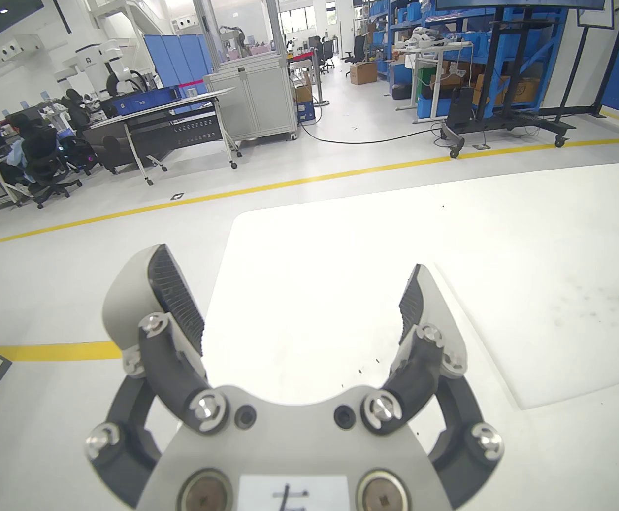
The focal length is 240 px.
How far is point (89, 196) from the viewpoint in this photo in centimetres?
272.4

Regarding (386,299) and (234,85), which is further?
(234,85)

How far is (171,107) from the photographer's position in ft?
7.070

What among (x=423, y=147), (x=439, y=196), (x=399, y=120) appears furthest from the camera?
(x=399, y=120)

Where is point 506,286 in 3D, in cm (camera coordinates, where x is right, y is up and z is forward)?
(25.9, -4.1, 30.7)

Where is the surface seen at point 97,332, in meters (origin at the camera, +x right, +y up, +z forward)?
(-1.221, -0.444, 1.249)

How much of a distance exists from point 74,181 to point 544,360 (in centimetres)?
485.2

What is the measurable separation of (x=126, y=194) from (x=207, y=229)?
1574 mm

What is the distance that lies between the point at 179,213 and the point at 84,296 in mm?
953

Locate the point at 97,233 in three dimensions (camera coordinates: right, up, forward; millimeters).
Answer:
(-1962, 200, 2020)

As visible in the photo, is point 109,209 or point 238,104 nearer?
point 109,209

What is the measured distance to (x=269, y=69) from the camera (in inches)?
100.83

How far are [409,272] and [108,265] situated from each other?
2126 millimetres

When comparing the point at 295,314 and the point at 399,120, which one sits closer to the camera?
the point at 295,314

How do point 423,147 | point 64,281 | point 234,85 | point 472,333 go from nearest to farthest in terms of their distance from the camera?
point 472,333, point 64,281, point 423,147, point 234,85

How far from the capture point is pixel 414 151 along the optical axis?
2260 millimetres

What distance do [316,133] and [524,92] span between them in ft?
7.430

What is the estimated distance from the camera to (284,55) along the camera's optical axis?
2.495 metres

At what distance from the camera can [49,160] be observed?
2716mm

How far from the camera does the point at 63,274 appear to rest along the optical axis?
5.468ft

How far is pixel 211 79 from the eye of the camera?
2553mm

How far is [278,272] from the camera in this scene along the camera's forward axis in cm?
38.1

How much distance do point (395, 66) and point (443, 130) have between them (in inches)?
107.52
